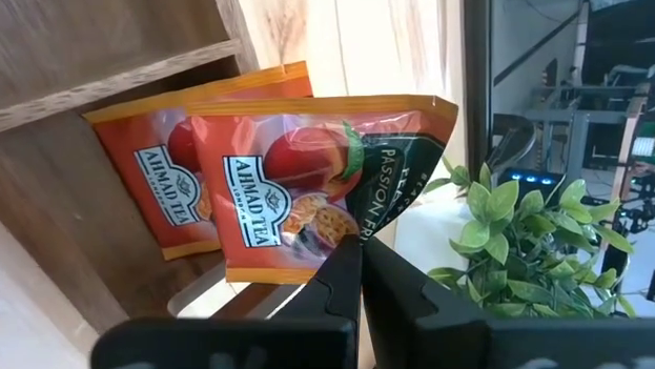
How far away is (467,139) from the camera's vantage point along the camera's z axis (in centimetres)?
36.8

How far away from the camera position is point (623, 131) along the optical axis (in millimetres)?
2682

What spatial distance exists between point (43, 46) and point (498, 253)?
0.754 ft

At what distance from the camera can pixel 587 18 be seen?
2.760 metres

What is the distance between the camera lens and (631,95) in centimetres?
264.1

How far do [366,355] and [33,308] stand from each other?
0.254 meters

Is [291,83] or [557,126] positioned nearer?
[291,83]

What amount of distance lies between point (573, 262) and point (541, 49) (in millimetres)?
3250

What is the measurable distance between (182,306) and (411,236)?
194mm

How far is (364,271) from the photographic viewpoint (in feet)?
0.291

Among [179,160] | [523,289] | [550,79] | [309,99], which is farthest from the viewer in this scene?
[550,79]

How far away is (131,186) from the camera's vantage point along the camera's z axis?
0.120 m

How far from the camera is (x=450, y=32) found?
30.0 centimetres

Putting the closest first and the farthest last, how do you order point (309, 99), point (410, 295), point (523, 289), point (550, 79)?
point (410, 295), point (309, 99), point (523, 289), point (550, 79)

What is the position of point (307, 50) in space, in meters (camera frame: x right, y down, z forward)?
(-0.011, -0.074, 0.190)

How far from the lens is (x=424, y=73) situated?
28.2 centimetres

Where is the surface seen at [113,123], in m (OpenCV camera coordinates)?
(-0.068, -0.019, 0.108)

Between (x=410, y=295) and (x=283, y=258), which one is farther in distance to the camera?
(x=283, y=258)

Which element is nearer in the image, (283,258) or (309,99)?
(309,99)

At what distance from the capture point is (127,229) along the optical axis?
12.9cm

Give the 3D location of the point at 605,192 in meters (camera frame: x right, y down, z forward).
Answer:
(2.297, 0.070, 2.798)

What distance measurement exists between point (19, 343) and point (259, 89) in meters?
0.123

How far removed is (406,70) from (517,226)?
13.9 cm
